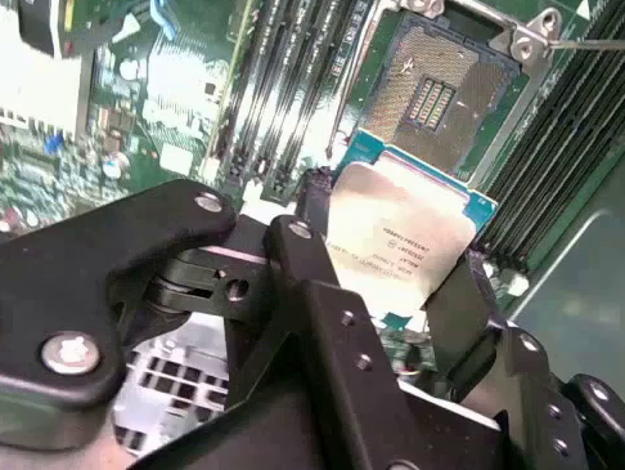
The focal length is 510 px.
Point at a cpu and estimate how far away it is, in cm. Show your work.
Location: (385, 223)
Edge pixels: (330, 196), (454, 265)
Size in pixels = sqrt((454 - 330)^2 + (265 - 196)^2) = 142 px
Actual size ≈ 4.2 cm
Distance = focal length * actual size / size in pixels = 510 * 4.2 / 142 = 15.1 cm
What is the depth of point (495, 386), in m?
0.11
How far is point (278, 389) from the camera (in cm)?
7.7
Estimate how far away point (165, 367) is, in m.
0.30
